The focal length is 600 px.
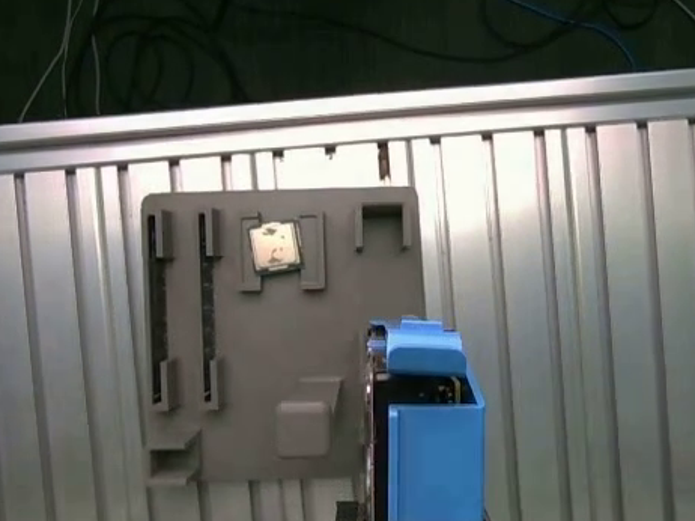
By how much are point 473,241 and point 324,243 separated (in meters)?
0.113

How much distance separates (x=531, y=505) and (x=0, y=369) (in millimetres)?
422

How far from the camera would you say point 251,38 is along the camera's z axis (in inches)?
51.54

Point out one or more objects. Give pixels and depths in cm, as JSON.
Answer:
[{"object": "small square chip", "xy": [274, 246], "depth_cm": 43.8}, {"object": "grey tray", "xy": [280, 428], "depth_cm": 30.6}, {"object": "disk", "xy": [433, 450], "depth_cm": 11.6}]

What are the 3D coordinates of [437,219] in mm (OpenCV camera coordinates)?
(69, -31, 455)

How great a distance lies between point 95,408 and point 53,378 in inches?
1.55

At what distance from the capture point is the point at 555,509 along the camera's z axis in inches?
17.25

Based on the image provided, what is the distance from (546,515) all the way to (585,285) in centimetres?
18.0

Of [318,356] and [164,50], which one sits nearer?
[318,356]

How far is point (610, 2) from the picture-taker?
4.244ft

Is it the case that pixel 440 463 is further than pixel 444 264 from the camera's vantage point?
No

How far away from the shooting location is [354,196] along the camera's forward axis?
1.474 feet

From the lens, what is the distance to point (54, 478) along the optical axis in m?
0.458

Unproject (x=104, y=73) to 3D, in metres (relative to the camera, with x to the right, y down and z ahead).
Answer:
(-0.522, -0.402, 1.329)

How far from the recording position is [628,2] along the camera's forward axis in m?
1.293

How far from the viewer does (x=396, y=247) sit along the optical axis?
0.448m

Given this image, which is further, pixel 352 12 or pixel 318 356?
pixel 352 12

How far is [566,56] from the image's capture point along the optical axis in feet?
4.243
